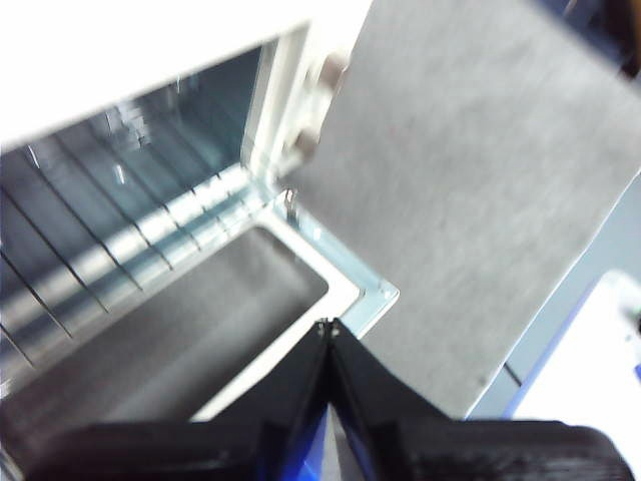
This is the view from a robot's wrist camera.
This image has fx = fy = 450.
[request] Determine whether pixel (371, 186) is positioned at a distance of less than 50 inches from the camera. True or false?
[reply] True.
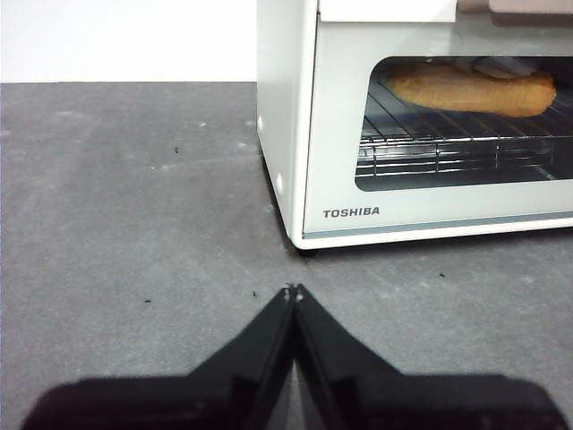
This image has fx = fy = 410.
[request] Determine whether pixel (29, 239) is positioned at a distance of less than 20 inches from the camera. True or false?
[reply] True.
